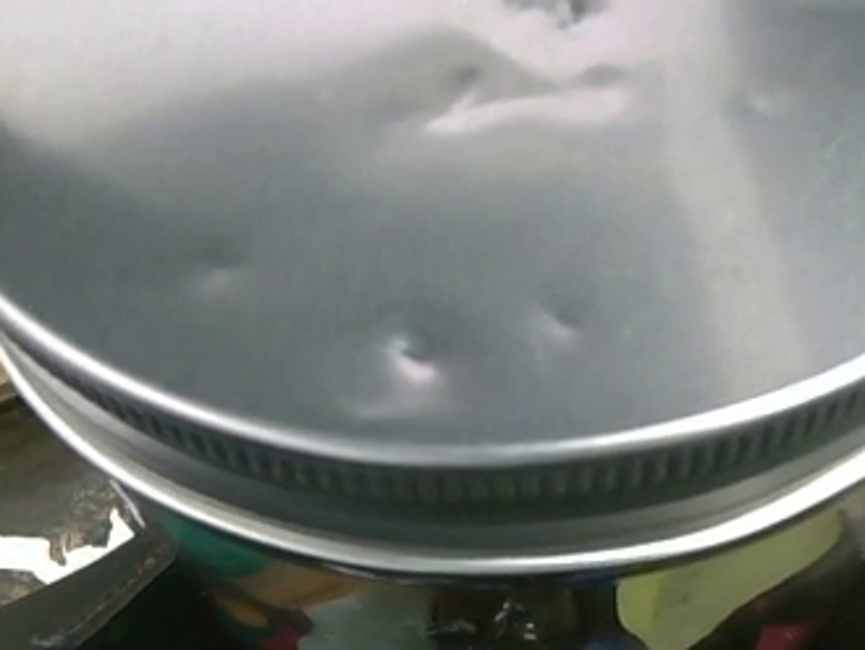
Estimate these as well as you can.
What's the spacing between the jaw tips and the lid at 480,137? approximately 0.095 metres
